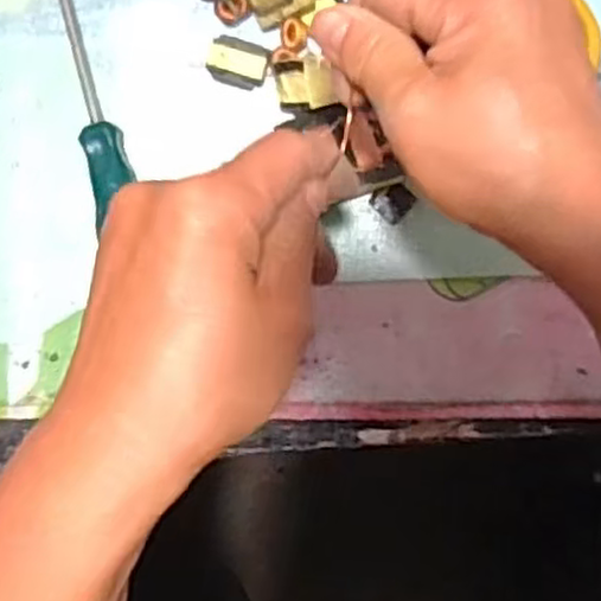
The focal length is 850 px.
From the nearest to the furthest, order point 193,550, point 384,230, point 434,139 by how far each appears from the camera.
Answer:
point 434,139 < point 384,230 < point 193,550

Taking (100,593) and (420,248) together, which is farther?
(420,248)

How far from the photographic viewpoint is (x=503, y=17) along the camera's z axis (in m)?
0.241

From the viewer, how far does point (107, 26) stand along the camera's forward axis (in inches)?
18.12

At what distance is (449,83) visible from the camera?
0.240 m

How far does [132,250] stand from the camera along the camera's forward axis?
256mm

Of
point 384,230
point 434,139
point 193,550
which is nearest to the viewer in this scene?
point 434,139

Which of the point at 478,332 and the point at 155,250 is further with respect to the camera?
the point at 478,332

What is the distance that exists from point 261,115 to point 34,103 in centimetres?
12.7

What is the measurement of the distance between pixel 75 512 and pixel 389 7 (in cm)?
17.8

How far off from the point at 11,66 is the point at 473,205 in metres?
0.317

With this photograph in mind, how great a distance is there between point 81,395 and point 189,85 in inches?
9.73

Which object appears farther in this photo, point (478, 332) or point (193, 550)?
point (193, 550)

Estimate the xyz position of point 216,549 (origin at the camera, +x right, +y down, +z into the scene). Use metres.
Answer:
(-0.070, 0.209, 0.761)

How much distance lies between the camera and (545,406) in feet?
1.498

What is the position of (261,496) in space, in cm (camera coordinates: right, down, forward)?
(-3.3, 16.6, 76.4)

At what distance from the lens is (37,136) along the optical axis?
47.0 centimetres

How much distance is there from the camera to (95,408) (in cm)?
25.3

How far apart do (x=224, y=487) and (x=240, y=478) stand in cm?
1.5

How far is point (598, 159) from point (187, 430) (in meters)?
0.142

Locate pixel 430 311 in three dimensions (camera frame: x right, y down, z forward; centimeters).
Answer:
(7.1, 0.5, 45.9)

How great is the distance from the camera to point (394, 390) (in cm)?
46.0

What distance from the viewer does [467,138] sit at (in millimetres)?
241
